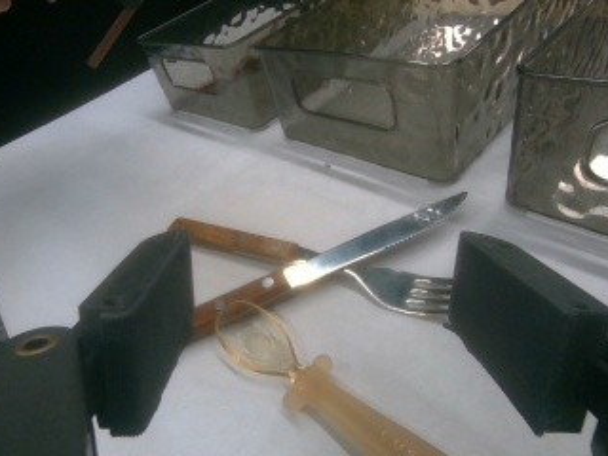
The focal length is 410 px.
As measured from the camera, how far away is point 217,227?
0.26m

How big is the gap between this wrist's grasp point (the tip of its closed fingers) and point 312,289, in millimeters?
110

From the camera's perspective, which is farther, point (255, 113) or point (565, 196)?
point (255, 113)

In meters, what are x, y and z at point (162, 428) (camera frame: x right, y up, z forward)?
(-0.064, -0.090, 0.181)

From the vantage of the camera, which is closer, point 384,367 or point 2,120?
point 384,367

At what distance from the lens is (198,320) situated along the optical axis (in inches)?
8.21

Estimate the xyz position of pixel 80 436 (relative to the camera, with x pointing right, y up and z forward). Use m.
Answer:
(-0.027, -0.025, 0.047)

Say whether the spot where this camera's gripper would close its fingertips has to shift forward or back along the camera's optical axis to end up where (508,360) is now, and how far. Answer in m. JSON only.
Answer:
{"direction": "back", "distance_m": 0.031}

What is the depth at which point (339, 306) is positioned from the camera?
8.21 inches

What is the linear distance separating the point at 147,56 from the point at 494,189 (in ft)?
1.12

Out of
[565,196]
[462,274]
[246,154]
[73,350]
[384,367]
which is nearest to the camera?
[73,350]

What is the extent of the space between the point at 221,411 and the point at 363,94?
20.7 cm

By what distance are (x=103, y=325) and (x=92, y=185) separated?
1.125 ft

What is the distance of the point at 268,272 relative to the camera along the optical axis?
23.6 cm

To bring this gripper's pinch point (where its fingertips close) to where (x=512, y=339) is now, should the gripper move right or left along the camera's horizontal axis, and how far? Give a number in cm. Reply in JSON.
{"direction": "right", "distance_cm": 3.6}

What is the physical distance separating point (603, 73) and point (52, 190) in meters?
0.44

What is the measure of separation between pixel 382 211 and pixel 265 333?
0.337 feet

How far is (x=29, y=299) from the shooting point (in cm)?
26.7

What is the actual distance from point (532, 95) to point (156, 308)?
0.18m

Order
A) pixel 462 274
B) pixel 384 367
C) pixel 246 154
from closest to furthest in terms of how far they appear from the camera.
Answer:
1. pixel 462 274
2. pixel 384 367
3. pixel 246 154

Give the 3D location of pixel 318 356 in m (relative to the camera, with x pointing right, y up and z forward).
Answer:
(0.006, -0.056, 0.180)

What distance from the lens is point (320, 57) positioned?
0.26 metres

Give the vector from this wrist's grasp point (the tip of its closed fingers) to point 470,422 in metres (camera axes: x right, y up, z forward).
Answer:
(0.059, -0.065, 0.045)

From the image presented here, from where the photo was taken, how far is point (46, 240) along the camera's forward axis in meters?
0.32

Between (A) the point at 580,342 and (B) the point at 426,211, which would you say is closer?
(A) the point at 580,342

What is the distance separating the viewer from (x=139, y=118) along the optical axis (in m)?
0.45

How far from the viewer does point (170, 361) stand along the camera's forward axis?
0.269ft
